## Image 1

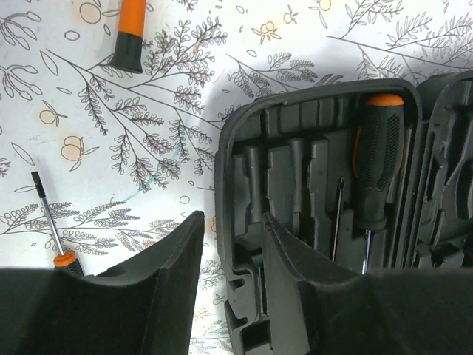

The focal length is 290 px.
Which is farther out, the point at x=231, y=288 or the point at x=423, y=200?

the point at x=423, y=200

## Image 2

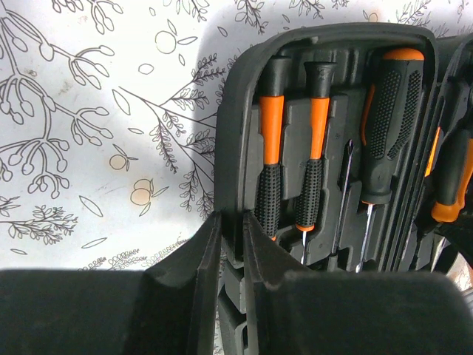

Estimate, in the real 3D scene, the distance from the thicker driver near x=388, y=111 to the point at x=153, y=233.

about 5.8 inches

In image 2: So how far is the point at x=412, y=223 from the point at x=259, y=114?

about 8.0 inches

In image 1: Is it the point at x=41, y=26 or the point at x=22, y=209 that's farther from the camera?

the point at x=22, y=209

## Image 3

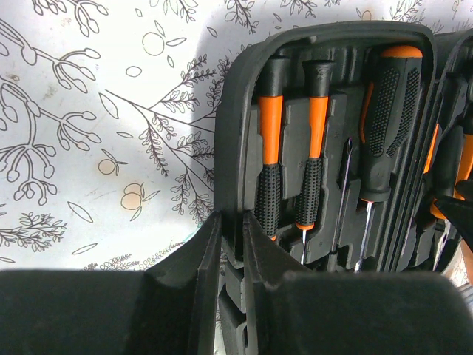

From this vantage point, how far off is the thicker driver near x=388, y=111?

about 6.5 inches

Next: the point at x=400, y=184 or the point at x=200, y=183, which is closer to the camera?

the point at x=200, y=183

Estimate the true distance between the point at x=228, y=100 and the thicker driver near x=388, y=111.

about 3.9 inches

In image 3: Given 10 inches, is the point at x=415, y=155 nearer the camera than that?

yes

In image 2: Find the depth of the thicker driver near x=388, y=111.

about 6.5 inches

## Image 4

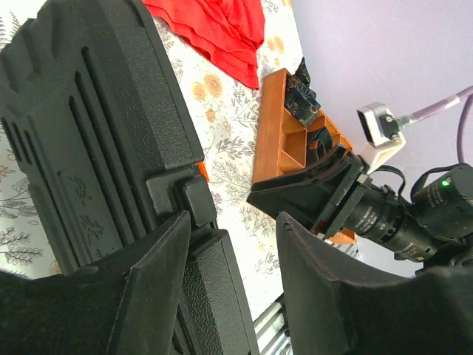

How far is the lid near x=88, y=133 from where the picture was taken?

about 5.9 inches

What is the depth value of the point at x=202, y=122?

about 16.4 inches

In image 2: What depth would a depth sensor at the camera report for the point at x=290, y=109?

about 5.2 inches

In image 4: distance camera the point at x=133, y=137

about 5.4 inches

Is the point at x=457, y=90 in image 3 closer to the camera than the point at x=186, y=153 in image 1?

no

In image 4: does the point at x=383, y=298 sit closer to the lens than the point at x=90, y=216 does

yes

